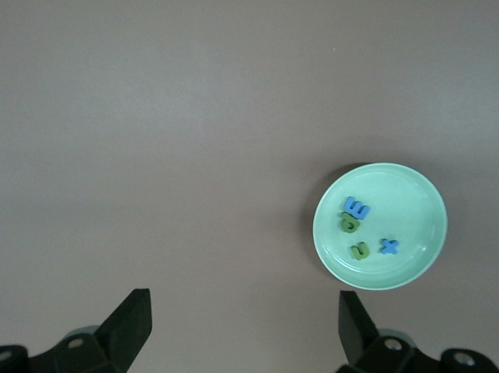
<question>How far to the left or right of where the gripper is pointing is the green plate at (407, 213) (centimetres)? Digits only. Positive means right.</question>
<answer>23.1</answer>
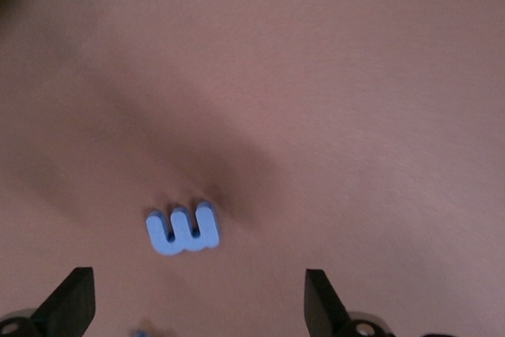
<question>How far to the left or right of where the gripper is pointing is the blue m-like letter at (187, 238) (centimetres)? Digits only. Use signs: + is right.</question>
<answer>-0.8</answer>
